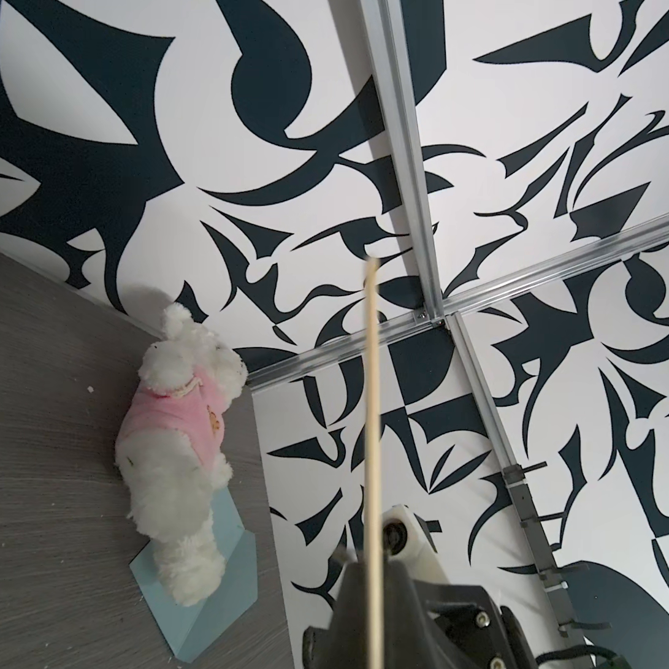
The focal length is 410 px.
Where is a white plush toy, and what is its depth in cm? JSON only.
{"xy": [171, 463], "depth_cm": 36.1}
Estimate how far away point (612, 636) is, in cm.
65.0
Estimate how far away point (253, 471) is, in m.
0.754
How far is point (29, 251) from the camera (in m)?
0.436
